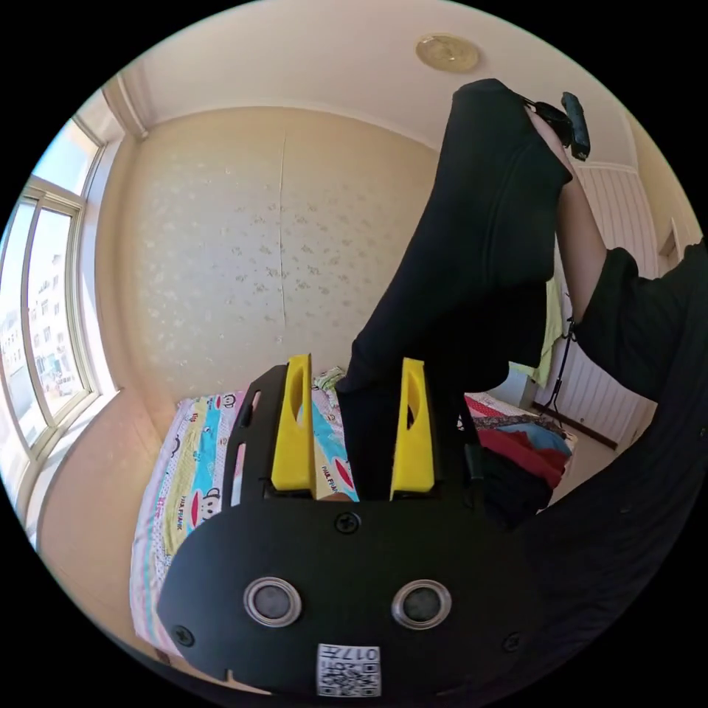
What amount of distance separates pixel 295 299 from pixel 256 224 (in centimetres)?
66.7

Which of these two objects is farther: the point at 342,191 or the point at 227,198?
the point at 342,191

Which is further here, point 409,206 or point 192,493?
point 409,206

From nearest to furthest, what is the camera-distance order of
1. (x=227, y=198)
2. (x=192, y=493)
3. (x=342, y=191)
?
1. (x=192, y=493)
2. (x=227, y=198)
3. (x=342, y=191)

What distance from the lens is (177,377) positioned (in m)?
1.333

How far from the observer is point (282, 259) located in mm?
1410

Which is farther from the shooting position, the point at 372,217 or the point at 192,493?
the point at 372,217

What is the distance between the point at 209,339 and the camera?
137.3 centimetres

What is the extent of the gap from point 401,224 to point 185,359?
221.0cm

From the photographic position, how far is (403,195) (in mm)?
1560

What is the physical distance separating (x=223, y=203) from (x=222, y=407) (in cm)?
153.0

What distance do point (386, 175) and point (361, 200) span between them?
0.405 meters

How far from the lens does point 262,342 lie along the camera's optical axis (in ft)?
5.135

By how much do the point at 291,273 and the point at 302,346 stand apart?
601mm

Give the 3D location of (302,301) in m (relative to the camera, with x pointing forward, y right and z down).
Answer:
(1.585, -0.434, -0.480)

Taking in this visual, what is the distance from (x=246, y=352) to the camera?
153.6 centimetres

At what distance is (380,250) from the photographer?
5.525 feet

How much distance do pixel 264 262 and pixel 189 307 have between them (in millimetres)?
665

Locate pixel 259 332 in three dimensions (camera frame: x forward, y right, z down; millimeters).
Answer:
(1532, -768, -226)

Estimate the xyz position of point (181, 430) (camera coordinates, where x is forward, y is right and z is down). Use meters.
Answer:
(1.054, -1.186, 0.461)

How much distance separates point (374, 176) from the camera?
1402mm

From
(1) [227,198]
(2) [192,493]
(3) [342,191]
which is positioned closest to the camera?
(2) [192,493]

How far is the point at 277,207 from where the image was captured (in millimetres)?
1241
